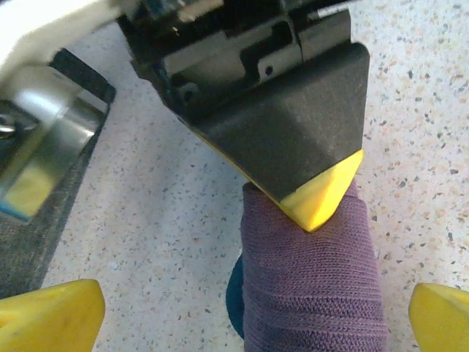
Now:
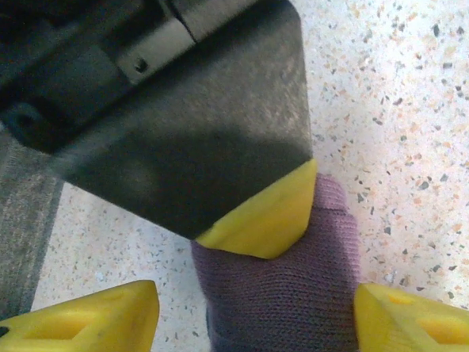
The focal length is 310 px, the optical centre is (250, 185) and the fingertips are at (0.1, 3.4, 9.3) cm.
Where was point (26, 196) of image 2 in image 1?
[46, 191]
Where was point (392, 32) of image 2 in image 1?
[379, 73]
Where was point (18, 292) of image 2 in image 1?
[26, 283]
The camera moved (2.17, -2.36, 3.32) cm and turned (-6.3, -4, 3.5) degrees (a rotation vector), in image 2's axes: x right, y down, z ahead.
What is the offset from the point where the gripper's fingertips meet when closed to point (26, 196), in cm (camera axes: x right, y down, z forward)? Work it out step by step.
In image 1: (46, 191)
Lens distortion: small
Corrected for the turn = (46, 191) rotated by (6.3, 4, -3.5) degrees = (75, 169)
Disparity in x = 75 - 26 = 49 px
Pixels from centre = 75 - 250 = -175 px
Depth = (focal length * move right - pixels from centre * move ahead) / disparity = (310 * 2.17 - (-175) * 3.32) / 49 = (672.7 - (-581)) / 49 = 1253.7 / 49 = 25.6 cm
Right of the camera ~ -18.8 cm
Down from the camera ~ 0.9 cm
Offset = (right, down, depth) - fingertips = (-18.8, 0.9, 25.6) - (0.1, 3.4, 9.3) = (-18.9, -2.5, 16.3) cm
Is that point where the fingertips would close? no
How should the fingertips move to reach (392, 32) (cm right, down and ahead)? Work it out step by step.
In image 1: (379, 73)
Lens distortion: small
Corrected for the turn = (379, 73) rotated by (6.3, 4, -3.5) degrees = (404, 19)
Disparity in y = 19 - 32 = -13 px
Pixels from centre = 19 - 185 = -166 px
Depth = (focal length * move down - pixels from centre * move ahead) / disparity = (310 * (-2.36) - (-166) * 3.32) / (-13) = (-731.6 - (-551.12)) / (-13) = -180.48 / (-13) = 13.9 cm
Right of the camera ~ 6.5 cm
Down from the camera ~ -7.0 cm
Offset = (right, down, depth) - fingertips = (6.5, -7.0, 13.9) - (0.1, 3.4, 9.3) = (6.4, -10.4, 4.6) cm
Is that point where the fingertips would close? no
